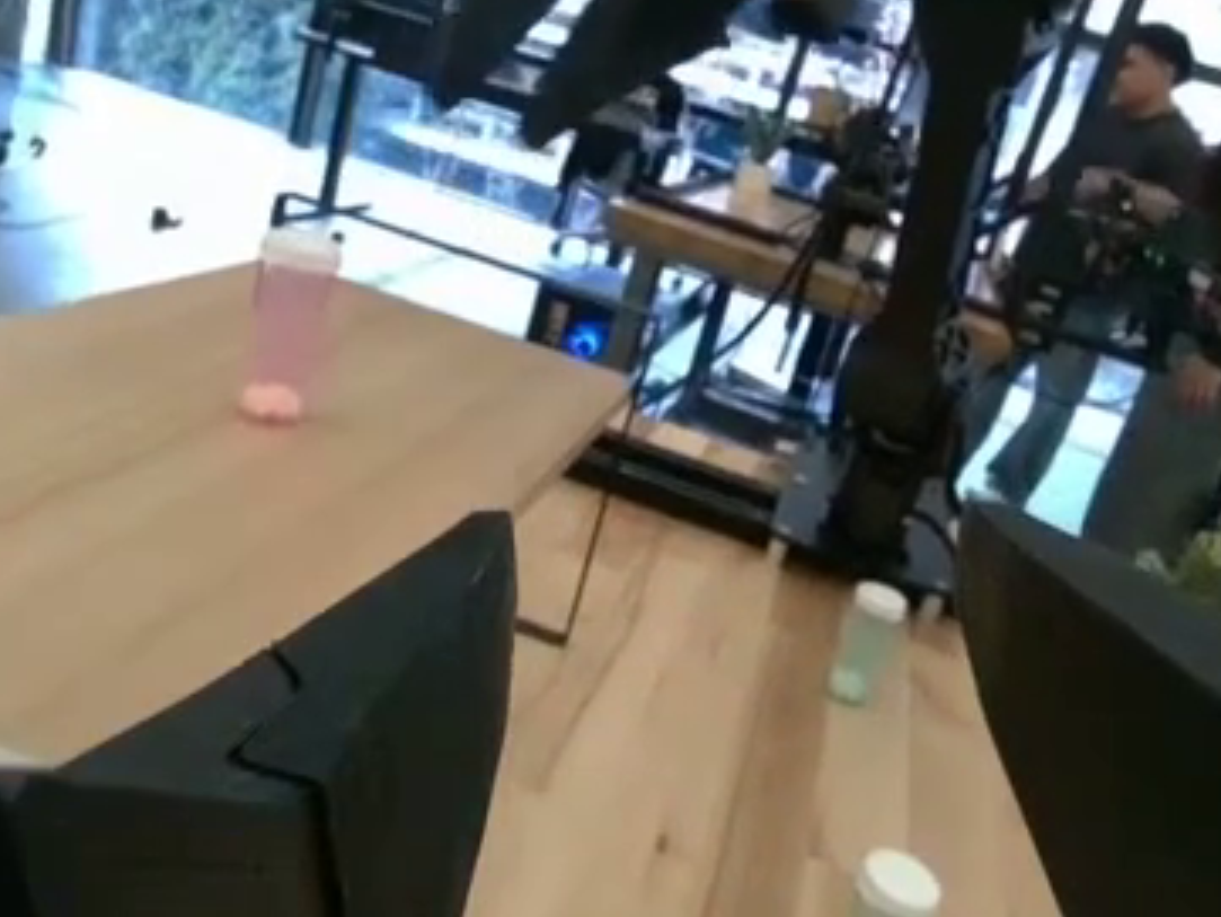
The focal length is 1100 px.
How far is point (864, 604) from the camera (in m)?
0.583
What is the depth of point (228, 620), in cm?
25.5
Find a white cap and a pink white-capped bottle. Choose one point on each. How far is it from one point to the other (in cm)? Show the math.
White cap: pixel (897, 884), depth: about 36.7 cm
Pink white-capped bottle: pixel (302, 255), depth: about 34.5 cm
Offset across the image: about 28.5 cm
Depth offset = 36.7 - 34.5 = 2.2 cm
Distance = sqrt(offset across the image^2 + depth offset^2) = sqrt(28.5^2 + 2.2^2) = 28.6 cm
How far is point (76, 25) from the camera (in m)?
4.512
